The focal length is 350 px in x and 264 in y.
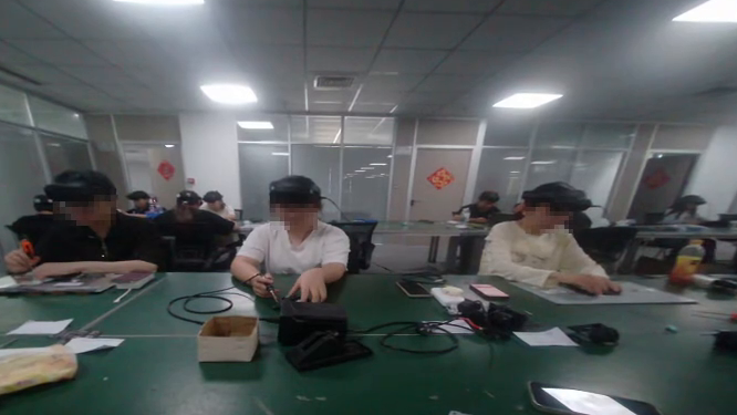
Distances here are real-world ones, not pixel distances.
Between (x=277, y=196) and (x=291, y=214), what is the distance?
10.5 centimetres

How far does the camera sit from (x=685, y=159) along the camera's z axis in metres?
8.413

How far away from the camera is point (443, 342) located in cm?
70.9

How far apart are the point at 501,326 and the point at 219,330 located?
2.085 ft

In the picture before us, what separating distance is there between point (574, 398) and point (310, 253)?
976 millimetres

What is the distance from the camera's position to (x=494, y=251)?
1.599m

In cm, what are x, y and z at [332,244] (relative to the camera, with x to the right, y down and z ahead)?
(-13.6, 18.1, 131.4)

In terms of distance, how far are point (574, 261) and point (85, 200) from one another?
2022 mm

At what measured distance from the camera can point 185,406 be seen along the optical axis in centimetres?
40.0

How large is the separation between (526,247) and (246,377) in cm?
141.8

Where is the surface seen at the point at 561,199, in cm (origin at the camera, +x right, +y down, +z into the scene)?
(73.0, -2.3, 151.8)

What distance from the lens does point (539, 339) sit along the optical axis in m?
0.748

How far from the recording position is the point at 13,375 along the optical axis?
0.392 m

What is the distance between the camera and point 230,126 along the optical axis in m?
5.982

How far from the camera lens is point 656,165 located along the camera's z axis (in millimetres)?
8186

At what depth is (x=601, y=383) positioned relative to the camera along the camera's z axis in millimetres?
538

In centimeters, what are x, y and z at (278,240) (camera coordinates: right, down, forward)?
(-35.2, 16.4, 134.7)
